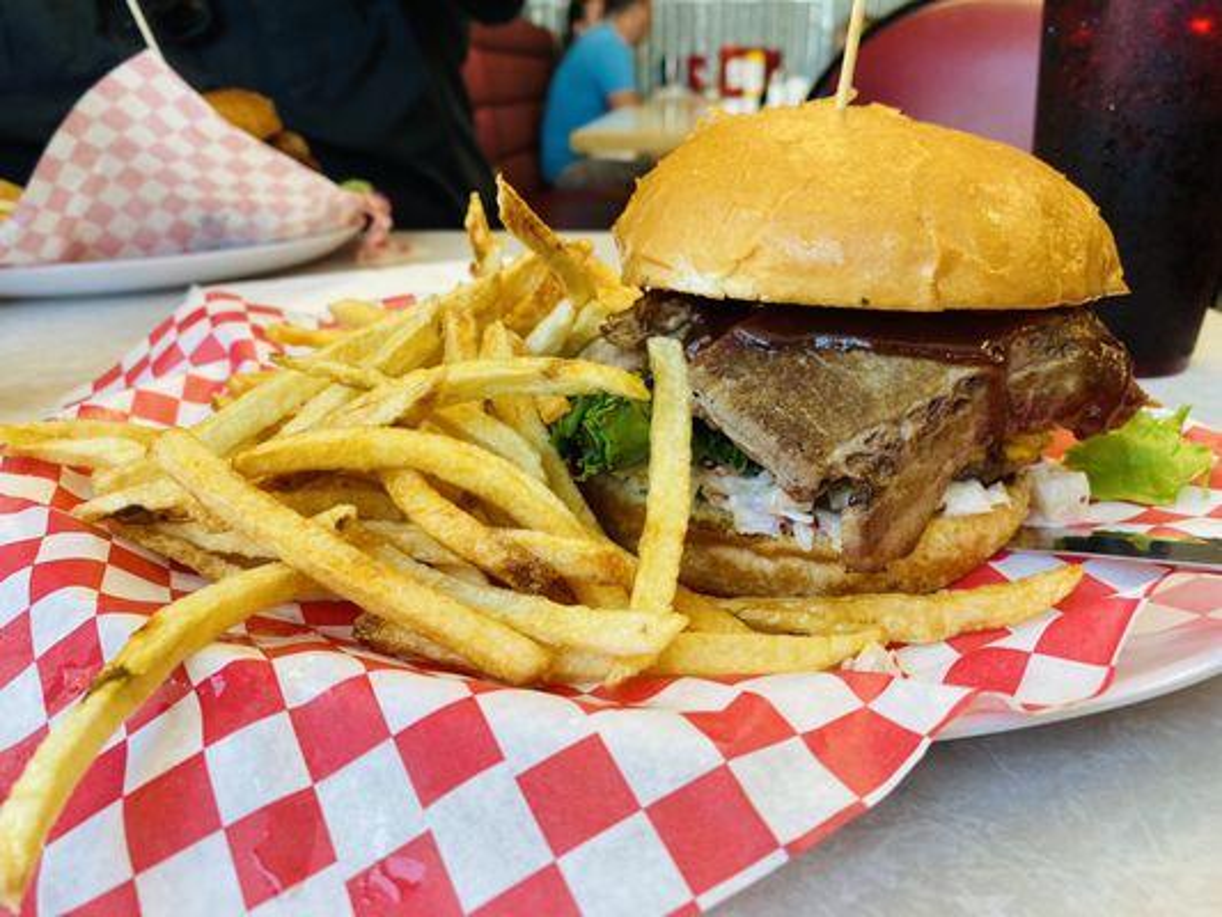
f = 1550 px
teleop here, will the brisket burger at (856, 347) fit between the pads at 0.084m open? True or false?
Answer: false
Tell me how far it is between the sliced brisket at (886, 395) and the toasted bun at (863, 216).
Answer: 0.040m
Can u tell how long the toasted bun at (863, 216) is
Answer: 0.109m
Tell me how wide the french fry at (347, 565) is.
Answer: 0.008m
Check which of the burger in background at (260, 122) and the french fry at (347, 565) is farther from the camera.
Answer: the burger in background
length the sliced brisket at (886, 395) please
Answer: 0.119m
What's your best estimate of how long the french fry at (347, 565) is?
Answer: 0.085m
